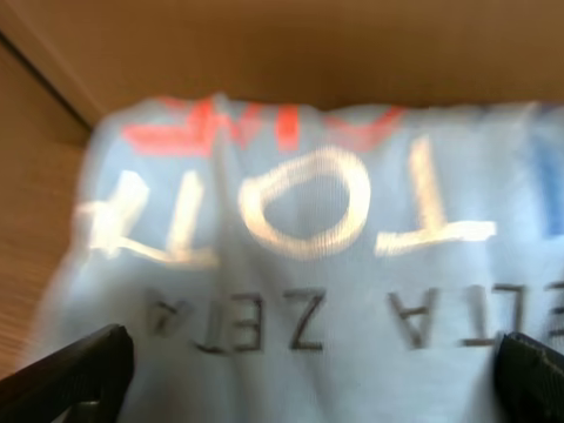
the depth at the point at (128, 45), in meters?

0.213 meters

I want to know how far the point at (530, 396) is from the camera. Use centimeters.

7.7 centimeters

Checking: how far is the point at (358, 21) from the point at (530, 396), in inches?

5.5 inches

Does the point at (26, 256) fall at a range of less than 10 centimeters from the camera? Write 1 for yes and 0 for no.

0

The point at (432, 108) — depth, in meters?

0.180 meters

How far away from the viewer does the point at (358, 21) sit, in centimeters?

15.2 centimeters

